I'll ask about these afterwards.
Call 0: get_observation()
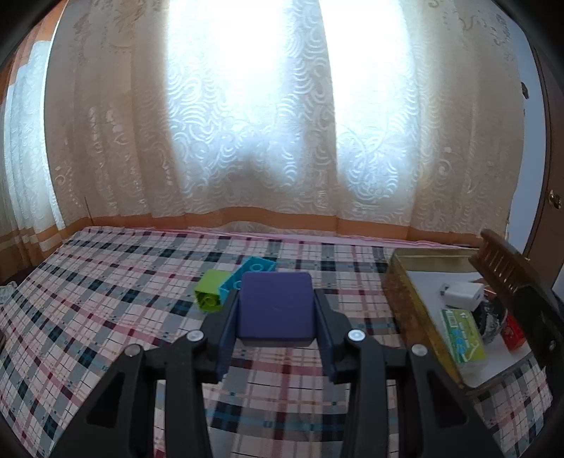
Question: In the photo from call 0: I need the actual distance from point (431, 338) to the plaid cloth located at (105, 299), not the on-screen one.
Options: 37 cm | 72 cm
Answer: 37 cm

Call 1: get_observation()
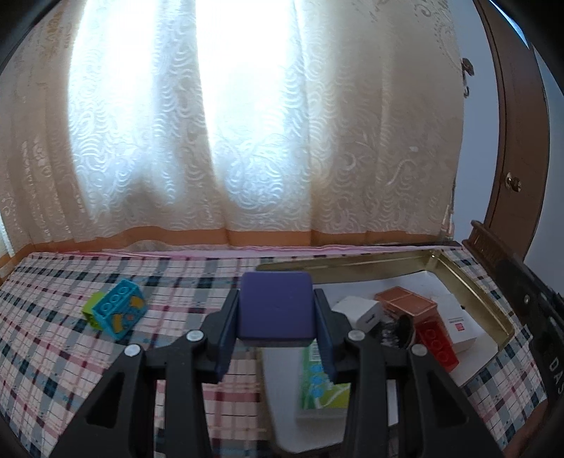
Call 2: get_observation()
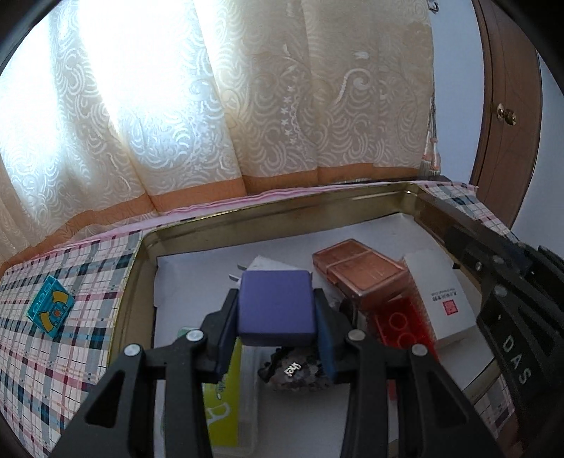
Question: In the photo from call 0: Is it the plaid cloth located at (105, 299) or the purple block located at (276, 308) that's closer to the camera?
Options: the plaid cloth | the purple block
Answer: the purple block

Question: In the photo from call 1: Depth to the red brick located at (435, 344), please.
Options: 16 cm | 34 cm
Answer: 16 cm

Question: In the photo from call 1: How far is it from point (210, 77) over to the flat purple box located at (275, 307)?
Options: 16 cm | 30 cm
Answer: 30 cm

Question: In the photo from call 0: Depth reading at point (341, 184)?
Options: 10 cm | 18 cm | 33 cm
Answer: 33 cm

